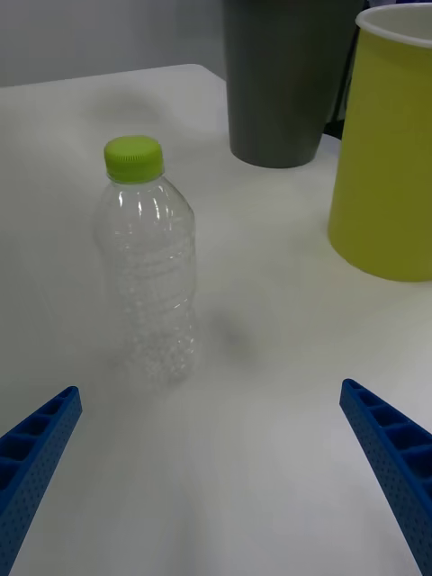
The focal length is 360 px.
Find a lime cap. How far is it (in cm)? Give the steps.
Position in the image: (123, 158)
Edge pixels: (105, 162), (162, 156)
Span in pixels = √((162 − 105)² + (162 − 156)²) = 57 px
Real span ≈ 3.0 cm
Depth = focal length × real span / span in pixels = 360 × 3.0 / 57 = 18.9 cm
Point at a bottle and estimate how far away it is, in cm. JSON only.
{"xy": [146, 238], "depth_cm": 20.4}
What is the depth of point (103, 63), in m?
1.651
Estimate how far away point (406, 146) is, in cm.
30.4
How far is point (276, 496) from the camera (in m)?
0.257
